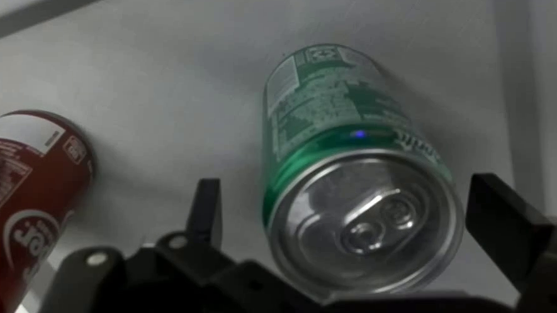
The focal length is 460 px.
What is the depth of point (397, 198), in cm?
12.5
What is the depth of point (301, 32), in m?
0.207
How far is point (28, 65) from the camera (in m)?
0.216
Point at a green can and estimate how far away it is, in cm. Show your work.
Pixel: (364, 215)
Opposite edges: (264, 179), (440, 157)
Size in pixels = √((440 - 264)² + (179 - 157)²) = 177 px
Actual size ≈ 5.0 cm
Distance = focal length × actual size / size in pixels = 460 × 5.0 / 177 = 13.0 cm
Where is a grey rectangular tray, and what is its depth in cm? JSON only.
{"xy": [132, 39], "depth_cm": 21.0}
